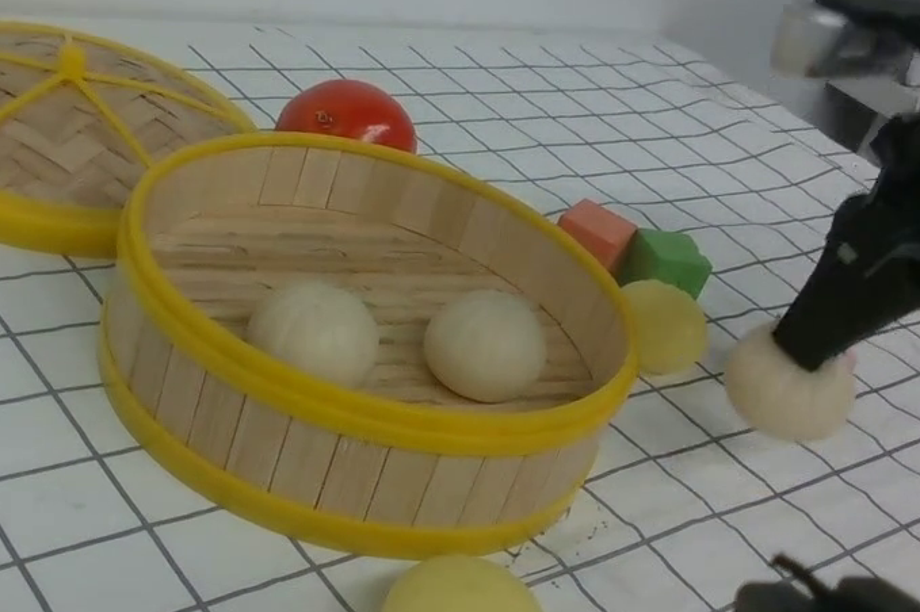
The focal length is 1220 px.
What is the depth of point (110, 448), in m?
0.46
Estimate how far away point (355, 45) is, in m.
0.91
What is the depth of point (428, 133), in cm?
80.8
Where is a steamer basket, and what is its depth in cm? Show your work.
Location: (393, 470)
Edge pixels: (120, 268), (603, 429)
Size in the image = √((603 − 120)² + (429 − 268)²) = 509 px
Actual size ≈ 19.3 cm
Distance = focal length × actual size ÷ size in the image = 1220 × 19.3 ÷ 509 = 46.3 cm
